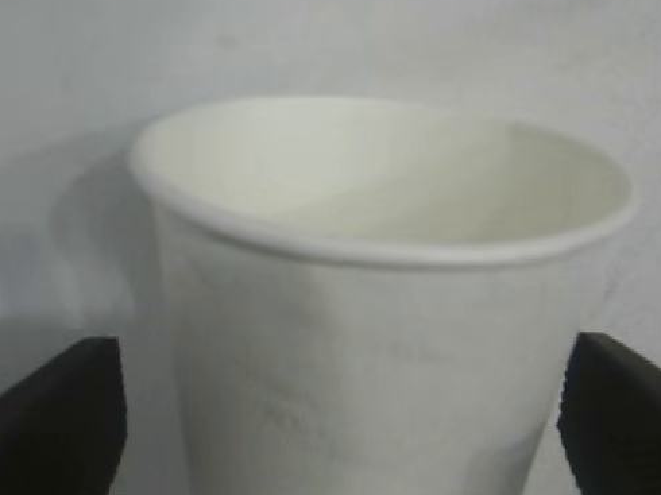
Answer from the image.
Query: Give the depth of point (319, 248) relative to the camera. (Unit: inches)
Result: 2.8 inches.
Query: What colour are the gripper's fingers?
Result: The gripper's fingers are black.
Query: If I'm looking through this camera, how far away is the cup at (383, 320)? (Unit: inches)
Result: 2.9 inches.
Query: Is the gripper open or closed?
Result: It is open.
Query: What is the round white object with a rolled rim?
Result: A paper cup.
